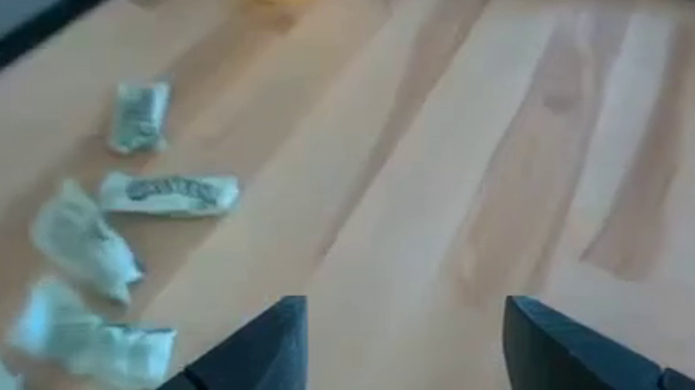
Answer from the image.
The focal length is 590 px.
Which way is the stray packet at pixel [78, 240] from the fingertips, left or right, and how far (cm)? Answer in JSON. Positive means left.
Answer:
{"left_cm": 11.5}
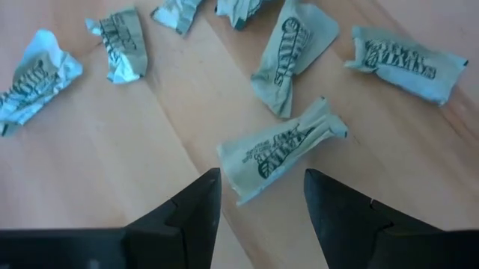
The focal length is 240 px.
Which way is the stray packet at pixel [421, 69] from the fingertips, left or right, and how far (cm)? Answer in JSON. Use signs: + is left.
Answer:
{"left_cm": -6.4}
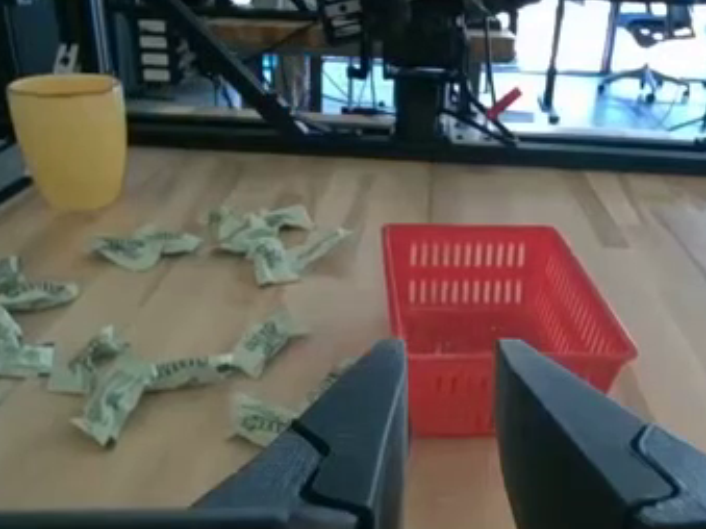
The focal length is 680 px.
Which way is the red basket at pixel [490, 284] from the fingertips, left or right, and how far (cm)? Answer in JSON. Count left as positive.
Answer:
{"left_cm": -4.7}
